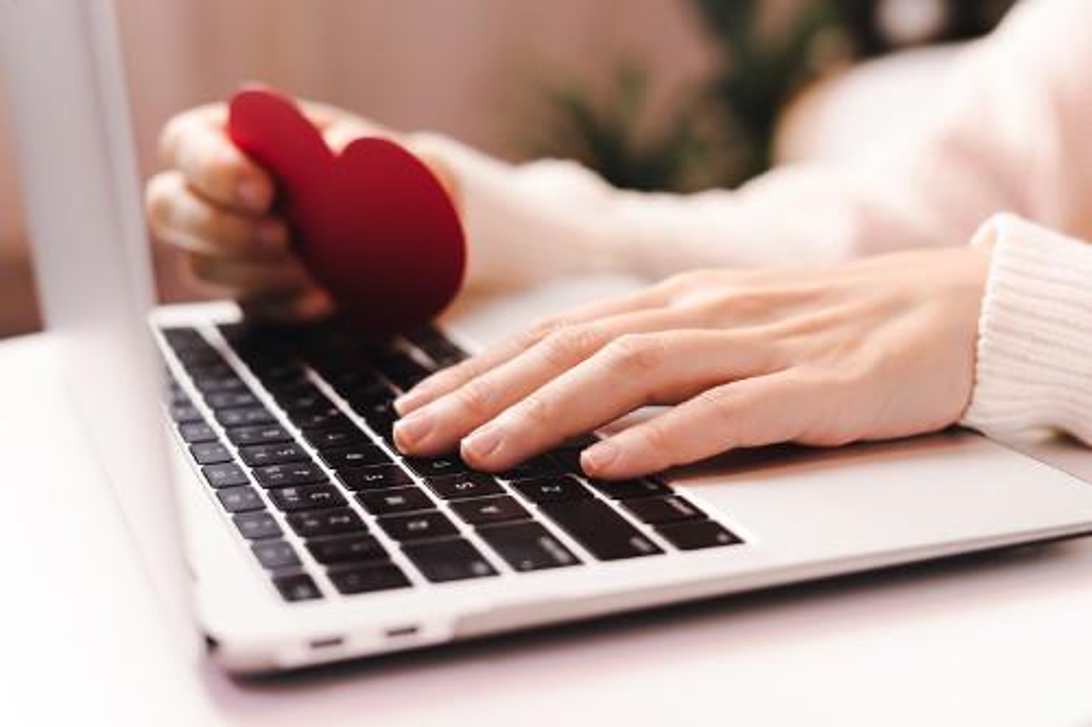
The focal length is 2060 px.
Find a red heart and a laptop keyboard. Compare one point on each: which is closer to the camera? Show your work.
Red heart: at (357, 215), depth: about 64.7 cm
Laptop keyboard: at (385, 498), depth: about 50.5 cm
Comparison: 50.5 < 64.7
Answer: laptop keyboard
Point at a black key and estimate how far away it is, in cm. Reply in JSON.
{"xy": [599, 529], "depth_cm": 48.7}
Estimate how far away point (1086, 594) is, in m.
0.492
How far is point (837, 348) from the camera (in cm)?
56.8
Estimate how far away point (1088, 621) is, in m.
0.480
